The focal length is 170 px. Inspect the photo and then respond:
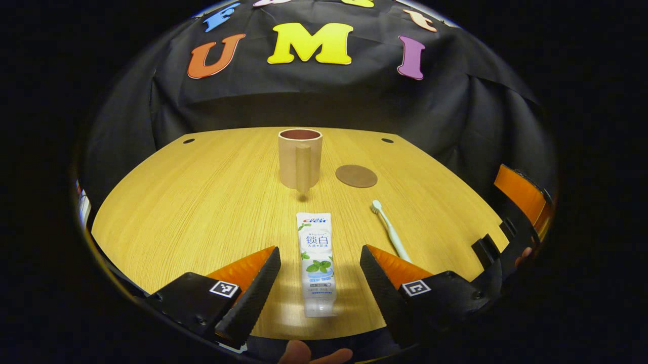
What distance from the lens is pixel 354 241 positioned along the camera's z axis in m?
0.19

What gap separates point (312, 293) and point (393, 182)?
0.920 ft

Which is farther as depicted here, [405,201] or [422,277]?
[405,201]

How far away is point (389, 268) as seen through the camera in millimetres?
100

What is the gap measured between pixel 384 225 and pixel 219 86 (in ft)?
2.60

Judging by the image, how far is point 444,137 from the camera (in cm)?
58.9

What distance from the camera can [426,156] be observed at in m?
0.48

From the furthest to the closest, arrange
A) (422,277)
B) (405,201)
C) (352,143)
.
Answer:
(352,143)
(405,201)
(422,277)

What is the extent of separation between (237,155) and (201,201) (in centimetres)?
19.5

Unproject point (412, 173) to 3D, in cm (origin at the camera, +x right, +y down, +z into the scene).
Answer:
(22.6, -3.6, 36.2)

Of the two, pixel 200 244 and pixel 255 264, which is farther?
pixel 200 244

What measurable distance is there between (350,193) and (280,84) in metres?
0.56

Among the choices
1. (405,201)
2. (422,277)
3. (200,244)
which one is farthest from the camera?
(405,201)

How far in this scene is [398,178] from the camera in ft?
1.09

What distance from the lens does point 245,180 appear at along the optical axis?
285 millimetres

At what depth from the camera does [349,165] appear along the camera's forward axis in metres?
0.36

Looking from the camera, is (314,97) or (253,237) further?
(314,97)

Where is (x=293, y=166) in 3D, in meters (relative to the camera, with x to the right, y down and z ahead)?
(-0.045, -0.035, 0.247)

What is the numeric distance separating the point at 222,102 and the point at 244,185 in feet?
1.79

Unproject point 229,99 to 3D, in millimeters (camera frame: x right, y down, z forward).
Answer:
(-392, -413, 503)

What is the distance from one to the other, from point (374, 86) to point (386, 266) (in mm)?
717

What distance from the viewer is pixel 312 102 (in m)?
0.58

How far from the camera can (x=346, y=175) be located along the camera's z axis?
32.4 cm
